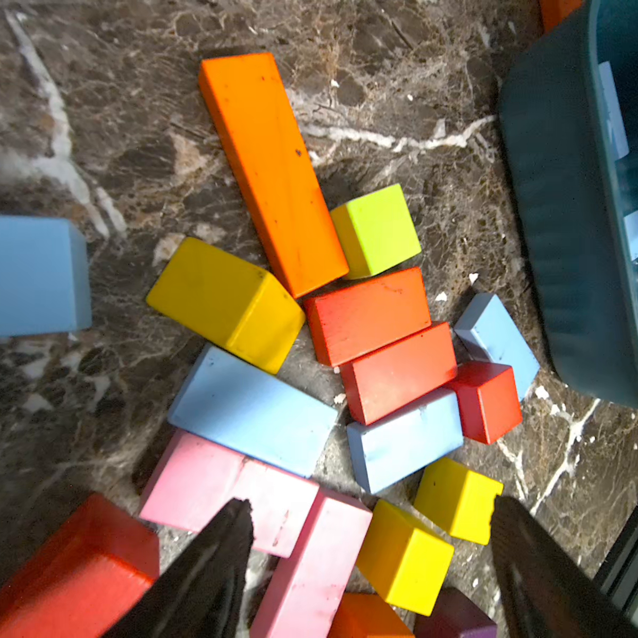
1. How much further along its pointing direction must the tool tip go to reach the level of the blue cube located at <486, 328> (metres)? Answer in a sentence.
Moving straight along its axis, the tool tip reaches the level of the blue cube located at <486, 328> after 0.114m.
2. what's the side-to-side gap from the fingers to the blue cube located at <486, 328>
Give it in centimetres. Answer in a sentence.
Measured left/right from the fingertips, the blue cube located at <486, 328> sits 6.9cm right.
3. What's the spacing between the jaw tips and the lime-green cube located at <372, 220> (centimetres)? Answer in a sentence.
Distance from the claw tips to the lime-green cube located at <372, 220> is estimated at 10.0cm.
